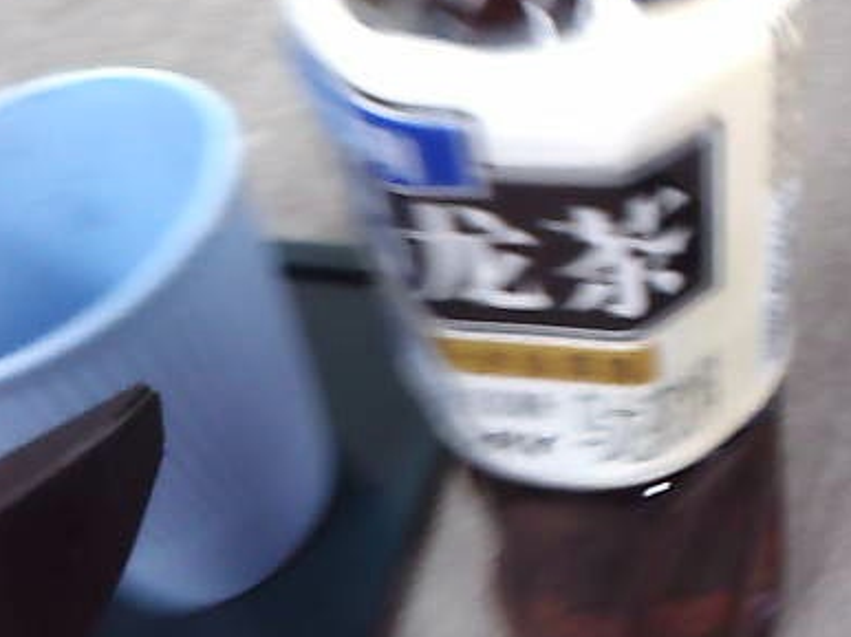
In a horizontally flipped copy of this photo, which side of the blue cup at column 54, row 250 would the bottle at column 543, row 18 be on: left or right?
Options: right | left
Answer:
left
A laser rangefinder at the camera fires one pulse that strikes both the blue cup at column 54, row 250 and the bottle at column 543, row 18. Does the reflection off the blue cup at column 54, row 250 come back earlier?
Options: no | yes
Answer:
no
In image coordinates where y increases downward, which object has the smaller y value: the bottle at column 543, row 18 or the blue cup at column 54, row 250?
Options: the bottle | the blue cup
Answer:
the bottle
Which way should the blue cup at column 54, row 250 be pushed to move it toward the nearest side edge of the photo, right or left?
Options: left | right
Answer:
left
